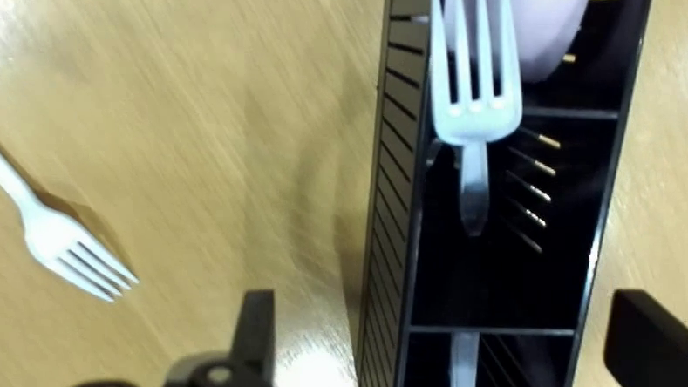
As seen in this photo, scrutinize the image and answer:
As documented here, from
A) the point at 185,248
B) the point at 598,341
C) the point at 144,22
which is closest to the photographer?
the point at 144,22

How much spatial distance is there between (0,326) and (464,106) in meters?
0.243

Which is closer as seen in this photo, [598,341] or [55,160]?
[55,160]

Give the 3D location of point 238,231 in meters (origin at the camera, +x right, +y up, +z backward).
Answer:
(-0.050, -0.018, -0.301)

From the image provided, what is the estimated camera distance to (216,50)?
27.8cm

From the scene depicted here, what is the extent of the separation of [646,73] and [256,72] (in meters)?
0.179

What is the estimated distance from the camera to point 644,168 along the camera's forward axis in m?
0.320

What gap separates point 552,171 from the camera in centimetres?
23.4

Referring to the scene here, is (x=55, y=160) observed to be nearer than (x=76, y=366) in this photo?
Yes

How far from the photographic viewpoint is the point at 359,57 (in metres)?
0.287

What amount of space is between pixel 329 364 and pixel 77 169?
0.156 metres

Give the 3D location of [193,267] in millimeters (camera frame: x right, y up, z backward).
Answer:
(-73, -36, -303)

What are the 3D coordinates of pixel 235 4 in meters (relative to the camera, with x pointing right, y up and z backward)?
(-0.046, 0.079, -0.275)

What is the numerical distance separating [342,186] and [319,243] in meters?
0.030

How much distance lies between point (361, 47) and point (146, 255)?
13.8cm

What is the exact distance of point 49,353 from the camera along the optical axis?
306mm

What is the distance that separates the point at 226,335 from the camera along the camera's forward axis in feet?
1.034

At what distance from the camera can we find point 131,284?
302 mm

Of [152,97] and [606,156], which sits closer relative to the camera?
[606,156]

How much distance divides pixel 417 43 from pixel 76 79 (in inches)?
5.90

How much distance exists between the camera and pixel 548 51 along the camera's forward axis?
0.218 m

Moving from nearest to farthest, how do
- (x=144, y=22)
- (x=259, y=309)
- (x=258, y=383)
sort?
(x=258, y=383), (x=259, y=309), (x=144, y=22)

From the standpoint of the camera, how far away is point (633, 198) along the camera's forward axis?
32.3 cm
